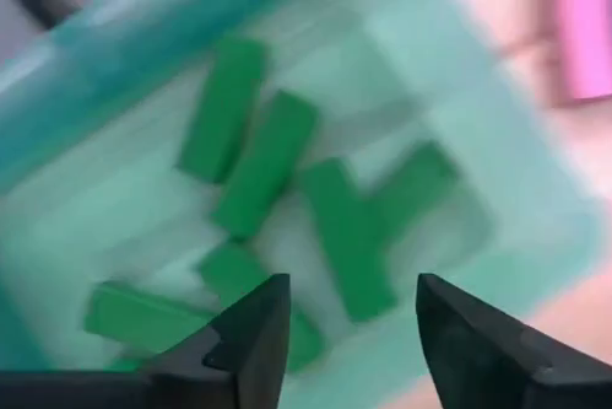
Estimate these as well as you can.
Tool tip up/down in camera frame to the green block at [260, 177] = Up
claw alignment to the small pink block at [586, 17] = Right: 0.121 meters, up: 0.085 meters
the green block at [260, 177] L/R = Left
